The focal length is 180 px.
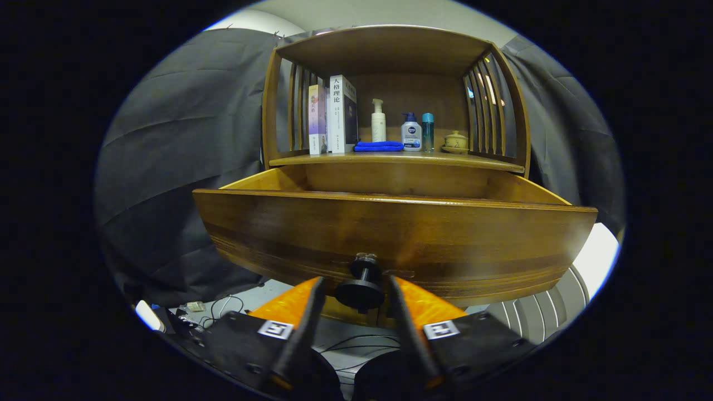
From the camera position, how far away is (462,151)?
47.5cm

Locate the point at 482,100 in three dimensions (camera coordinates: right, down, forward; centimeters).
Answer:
(34.9, -35.7, 34.7)

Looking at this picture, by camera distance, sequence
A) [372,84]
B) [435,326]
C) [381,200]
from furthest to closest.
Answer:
1. [372,84]
2. [381,200]
3. [435,326]

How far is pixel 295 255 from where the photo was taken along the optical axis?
180 mm

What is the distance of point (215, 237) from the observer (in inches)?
8.90

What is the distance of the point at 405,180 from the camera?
41.9 centimetres

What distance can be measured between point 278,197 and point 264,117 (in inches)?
12.38

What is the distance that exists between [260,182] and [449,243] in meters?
0.336

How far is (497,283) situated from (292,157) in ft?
1.575

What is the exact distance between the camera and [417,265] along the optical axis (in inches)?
5.82

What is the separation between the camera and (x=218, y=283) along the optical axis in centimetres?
76.7

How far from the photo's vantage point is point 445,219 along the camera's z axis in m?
0.121

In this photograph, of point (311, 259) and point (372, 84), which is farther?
point (372, 84)

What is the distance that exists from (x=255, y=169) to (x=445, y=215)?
3.069ft

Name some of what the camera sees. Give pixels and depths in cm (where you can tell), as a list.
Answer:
- cabinet [389,55]
- little round knob [362,284]
- small lidded cup [455,141]: 46.3 cm
- countertop [335,160]: 32.1 cm
- drawer [389,239]: 14.1 cm
- blue cloth [379,146]: 47.0 cm

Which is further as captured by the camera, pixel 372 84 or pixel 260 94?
pixel 260 94

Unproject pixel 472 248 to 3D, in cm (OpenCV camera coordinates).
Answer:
(9.2, 3.9, 12.7)

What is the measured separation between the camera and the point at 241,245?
0.206 m
